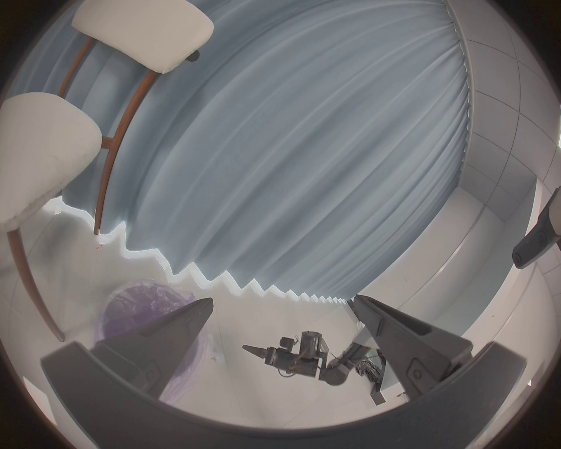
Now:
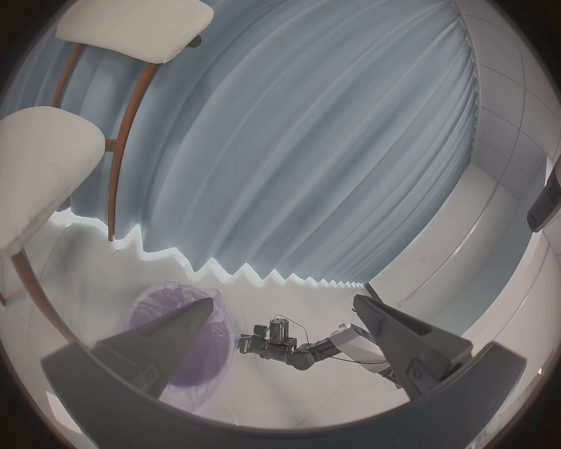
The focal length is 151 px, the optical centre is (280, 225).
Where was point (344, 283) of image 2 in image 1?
[326, 298]
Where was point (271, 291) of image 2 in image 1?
[249, 301]
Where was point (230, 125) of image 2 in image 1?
[219, 137]
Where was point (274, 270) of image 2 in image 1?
[254, 280]
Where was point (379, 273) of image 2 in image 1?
[361, 290]
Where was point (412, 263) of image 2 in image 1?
[395, 282]
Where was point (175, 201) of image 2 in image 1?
[161, 204]
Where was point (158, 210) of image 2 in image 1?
[144, 211]
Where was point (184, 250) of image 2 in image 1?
[165, 252]
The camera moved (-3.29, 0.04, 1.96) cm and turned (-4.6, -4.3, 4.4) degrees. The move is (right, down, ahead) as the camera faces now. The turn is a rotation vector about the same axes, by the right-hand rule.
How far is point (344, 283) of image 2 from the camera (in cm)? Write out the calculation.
Same point in image 1: (326, 298)
Lens distortion: too large to triangulate
Depth by eye ≈ 160.2 cm
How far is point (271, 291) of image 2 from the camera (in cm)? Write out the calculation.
Same point in image 1: (249, 301)
Lens distortion: too large to triangulate
Depth by eye ≈ 83.9 cm
